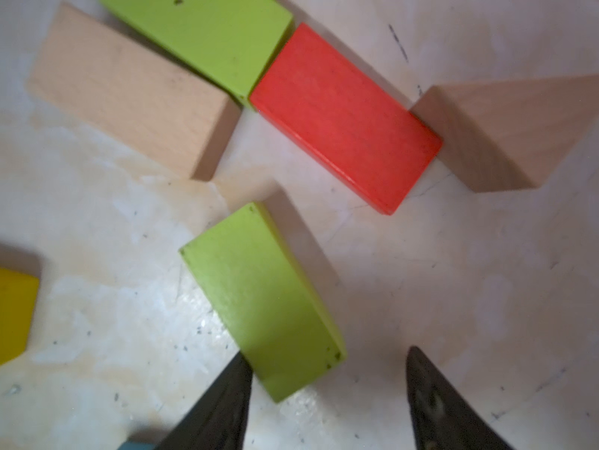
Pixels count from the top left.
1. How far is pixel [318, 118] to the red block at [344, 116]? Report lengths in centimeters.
0.9 cm
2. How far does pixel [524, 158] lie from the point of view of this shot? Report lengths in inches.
2.6 in
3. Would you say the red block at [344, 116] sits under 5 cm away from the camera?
no
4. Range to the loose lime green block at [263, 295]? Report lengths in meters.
0.088 m
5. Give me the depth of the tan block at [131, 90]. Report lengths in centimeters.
8.8 cm
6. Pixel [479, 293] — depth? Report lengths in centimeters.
9.7 cm
